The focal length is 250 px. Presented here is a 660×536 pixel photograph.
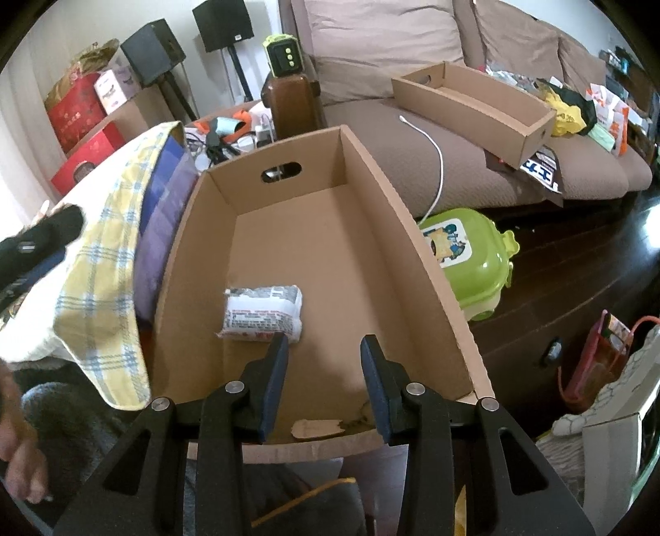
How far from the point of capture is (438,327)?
0.165 m

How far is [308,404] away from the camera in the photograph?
23.2 centimetres

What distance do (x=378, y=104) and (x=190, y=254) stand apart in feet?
2.005

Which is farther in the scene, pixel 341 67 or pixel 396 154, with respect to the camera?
pixel 341 67

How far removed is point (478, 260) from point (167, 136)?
0.527 m

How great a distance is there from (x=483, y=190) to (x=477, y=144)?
0.108 m

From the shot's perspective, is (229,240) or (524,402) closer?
(229,240)

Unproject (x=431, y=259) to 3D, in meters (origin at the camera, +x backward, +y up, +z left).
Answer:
(-0.172, 0.010, -0.077)

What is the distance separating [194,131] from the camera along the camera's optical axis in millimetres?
625

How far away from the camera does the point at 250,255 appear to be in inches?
14.49

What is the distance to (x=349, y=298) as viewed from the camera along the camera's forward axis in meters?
0.293

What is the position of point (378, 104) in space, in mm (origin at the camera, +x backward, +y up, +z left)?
(-575, 466, -150)

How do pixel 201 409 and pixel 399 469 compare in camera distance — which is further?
pixel 399 469

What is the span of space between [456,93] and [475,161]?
333 mm

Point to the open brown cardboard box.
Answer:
(395, 231)

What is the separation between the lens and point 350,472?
0.471 meters

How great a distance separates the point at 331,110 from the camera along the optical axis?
59.0cm

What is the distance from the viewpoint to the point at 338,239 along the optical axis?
350mm
